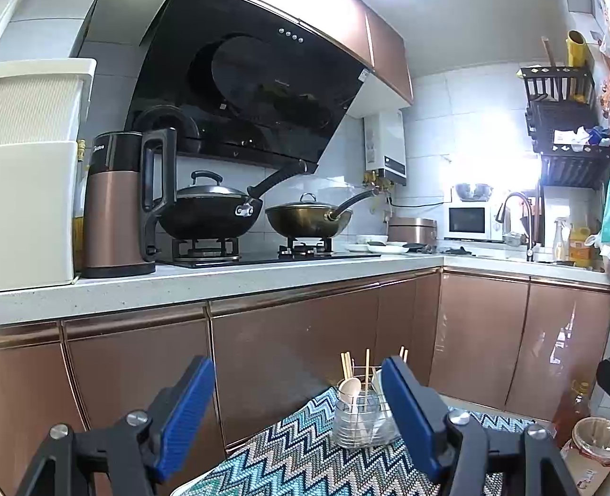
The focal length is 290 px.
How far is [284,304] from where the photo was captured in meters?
0.610

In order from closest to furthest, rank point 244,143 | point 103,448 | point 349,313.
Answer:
point 103,448
point 349,313
point 244,143

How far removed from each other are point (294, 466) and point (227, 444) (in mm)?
176

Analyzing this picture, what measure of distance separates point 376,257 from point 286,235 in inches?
13.22

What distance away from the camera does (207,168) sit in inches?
42.29

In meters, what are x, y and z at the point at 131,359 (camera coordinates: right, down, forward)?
(-0.280, 0.171, 0.381)

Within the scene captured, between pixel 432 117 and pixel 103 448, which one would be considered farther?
pixel 432 117

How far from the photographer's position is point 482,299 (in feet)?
3.780

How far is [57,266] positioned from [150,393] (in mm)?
261

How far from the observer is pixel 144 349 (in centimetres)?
40.0

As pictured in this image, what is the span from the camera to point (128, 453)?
0.057 m

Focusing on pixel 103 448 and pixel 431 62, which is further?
pixel 431 62

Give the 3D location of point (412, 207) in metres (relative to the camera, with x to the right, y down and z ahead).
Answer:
(0.758, -0.298, 1.959)

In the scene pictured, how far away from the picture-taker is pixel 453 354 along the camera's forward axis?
4.056 ft

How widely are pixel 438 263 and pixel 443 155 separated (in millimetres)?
977

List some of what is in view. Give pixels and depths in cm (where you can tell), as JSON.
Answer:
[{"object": "bin", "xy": [597, 446]}, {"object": "bottle", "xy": [576, 406]}, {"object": "kettle", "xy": [120, 209], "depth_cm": 42.3}]

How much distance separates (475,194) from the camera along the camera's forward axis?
1.627m

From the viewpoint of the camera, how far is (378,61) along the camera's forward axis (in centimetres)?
118.2
